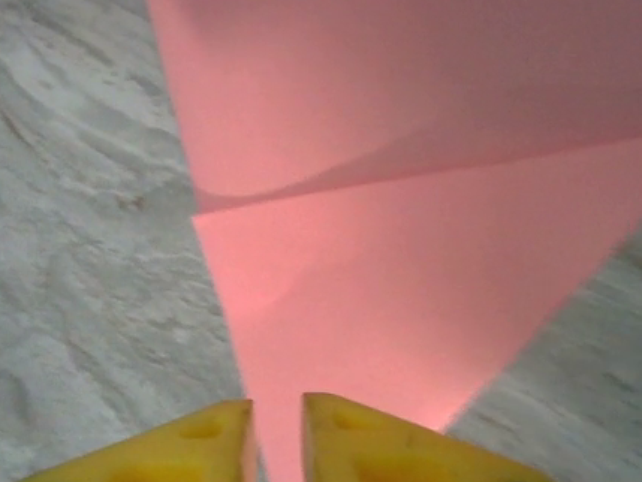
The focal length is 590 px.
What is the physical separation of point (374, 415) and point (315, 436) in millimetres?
11

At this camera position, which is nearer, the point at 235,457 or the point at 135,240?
the point at 235,457

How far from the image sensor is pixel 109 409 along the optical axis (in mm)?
185

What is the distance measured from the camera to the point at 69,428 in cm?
19.9

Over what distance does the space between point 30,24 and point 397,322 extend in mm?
143

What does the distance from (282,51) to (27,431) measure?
0.576 feet

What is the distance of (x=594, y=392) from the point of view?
110 millimetres

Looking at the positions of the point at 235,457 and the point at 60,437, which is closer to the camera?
the point at 235,457

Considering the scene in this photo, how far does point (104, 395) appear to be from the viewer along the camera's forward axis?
0.185 m

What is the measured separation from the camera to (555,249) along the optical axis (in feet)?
0.353

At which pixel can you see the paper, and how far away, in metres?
[437, 68], 0.112 metres

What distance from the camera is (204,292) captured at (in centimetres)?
15.4

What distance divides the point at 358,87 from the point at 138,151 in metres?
0.069

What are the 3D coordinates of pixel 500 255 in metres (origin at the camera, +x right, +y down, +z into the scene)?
(0.033, 0.003, 0.113)

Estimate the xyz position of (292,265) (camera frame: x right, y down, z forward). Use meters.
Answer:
(-0.007, 0.006, 0.138)

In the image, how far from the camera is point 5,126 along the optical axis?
18.8 centimetres

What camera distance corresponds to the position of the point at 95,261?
17.5cm

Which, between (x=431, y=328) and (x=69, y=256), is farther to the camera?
(x=69, y=256)
